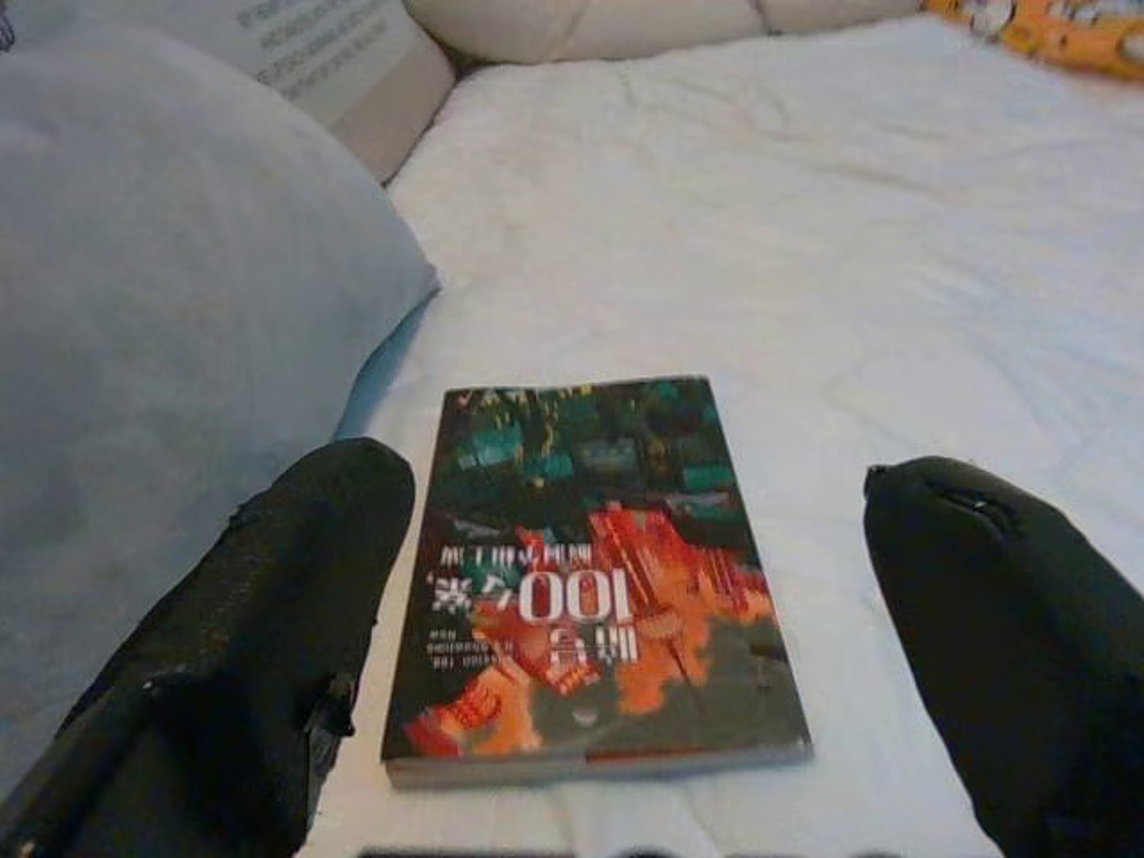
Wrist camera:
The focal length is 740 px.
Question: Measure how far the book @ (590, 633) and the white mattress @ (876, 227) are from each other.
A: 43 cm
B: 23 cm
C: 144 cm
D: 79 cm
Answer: A

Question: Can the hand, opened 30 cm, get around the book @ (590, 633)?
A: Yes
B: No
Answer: A

